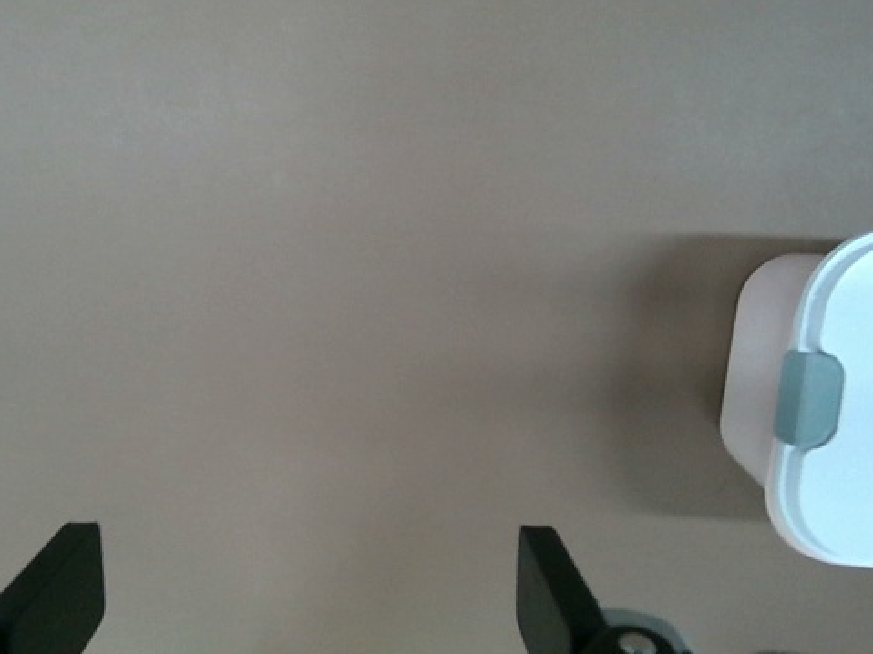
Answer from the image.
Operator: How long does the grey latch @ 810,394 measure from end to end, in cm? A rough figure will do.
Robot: Around 7 centimetres long.
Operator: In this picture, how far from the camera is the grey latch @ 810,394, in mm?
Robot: About 472 millimetres.
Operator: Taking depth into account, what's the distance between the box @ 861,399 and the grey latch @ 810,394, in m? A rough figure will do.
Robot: They're about 0.04 metres apart.
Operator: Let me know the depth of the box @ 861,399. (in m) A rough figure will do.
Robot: The camera is 0.48 metres from the box @ 861,399.
